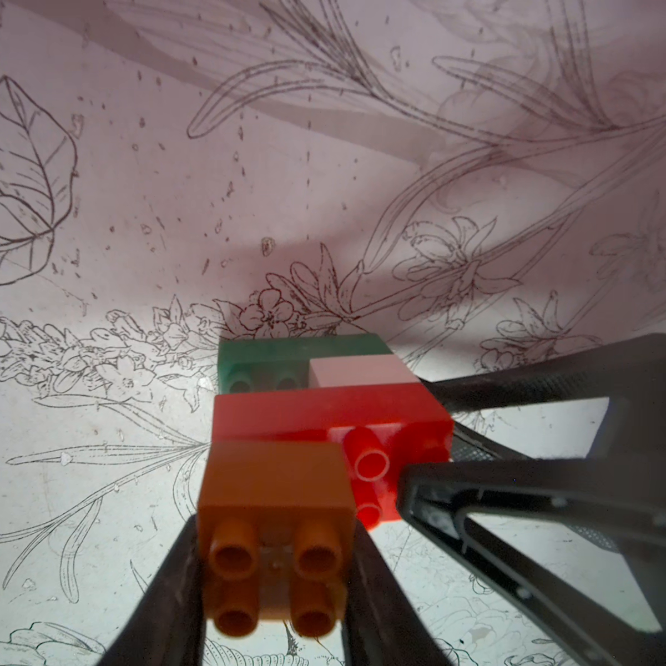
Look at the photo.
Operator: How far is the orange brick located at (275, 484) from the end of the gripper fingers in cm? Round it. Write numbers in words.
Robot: Three centimetres
